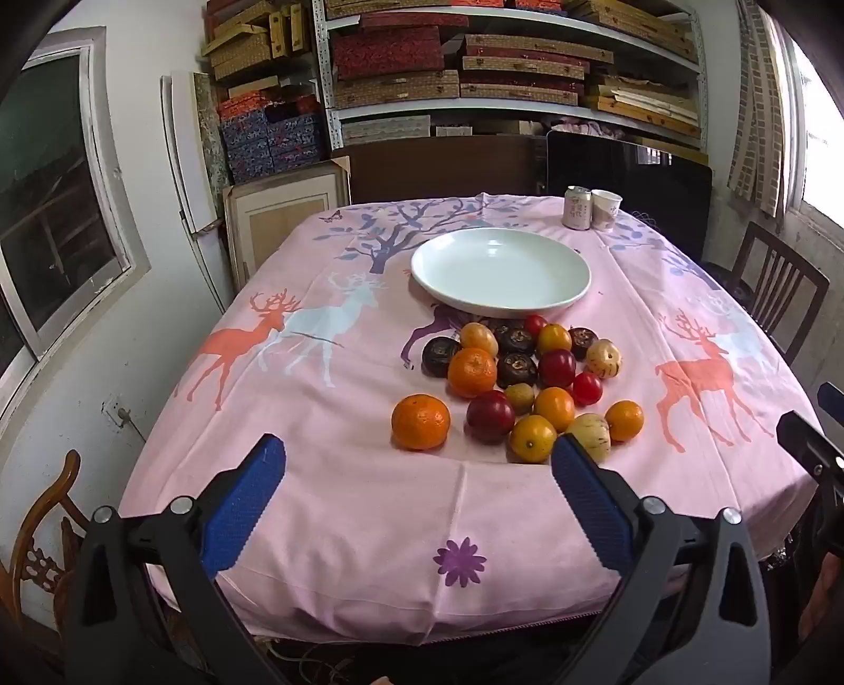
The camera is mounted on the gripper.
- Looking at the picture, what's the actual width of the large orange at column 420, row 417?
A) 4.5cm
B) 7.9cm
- A
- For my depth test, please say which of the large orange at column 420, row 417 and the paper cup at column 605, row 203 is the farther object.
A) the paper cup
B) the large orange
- A
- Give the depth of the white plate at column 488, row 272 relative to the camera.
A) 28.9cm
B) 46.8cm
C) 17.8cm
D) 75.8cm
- B
